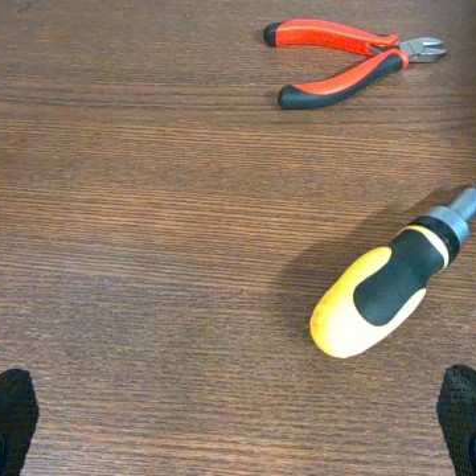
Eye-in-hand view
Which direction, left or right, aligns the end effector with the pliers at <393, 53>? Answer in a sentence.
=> For alignment with the pliers at <393, 53>, the direction of travel is right.
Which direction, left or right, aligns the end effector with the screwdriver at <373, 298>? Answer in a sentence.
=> For alignment with the screwdriver at <373, 298>, the direction of travel is right.
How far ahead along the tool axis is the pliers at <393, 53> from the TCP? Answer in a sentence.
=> In the pointing direction, the distance still to close between the jaws and the pliers at <393, 53> is 20.4 centimetres.
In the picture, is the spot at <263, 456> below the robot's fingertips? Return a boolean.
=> True.
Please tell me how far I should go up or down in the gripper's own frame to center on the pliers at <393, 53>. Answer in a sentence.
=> The gripper's vertical error to the pliers at <393, 53>, expressed in its own frame, is 6.0 centimetres up.
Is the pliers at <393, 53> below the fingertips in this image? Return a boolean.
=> False.
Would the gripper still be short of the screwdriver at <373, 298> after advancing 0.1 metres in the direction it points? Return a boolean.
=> false
